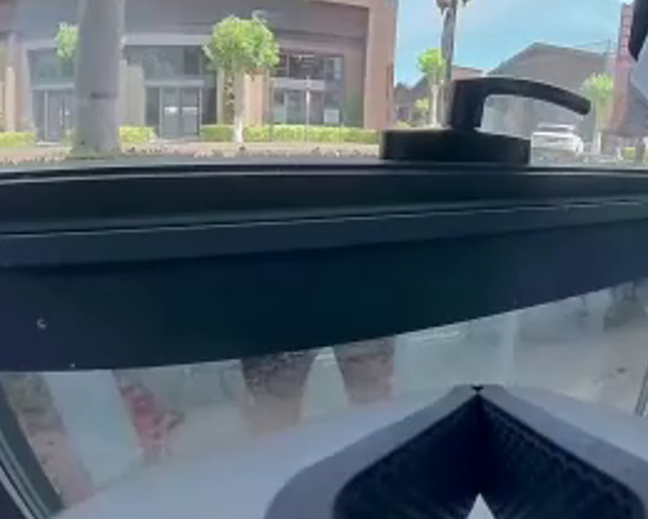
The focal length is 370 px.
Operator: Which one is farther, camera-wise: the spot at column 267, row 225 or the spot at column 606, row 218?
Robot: the spot at column 606, row 218
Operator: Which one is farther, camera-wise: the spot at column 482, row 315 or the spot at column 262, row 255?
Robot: the spot at column 482, row 315
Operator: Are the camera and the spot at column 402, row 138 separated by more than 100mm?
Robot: yep
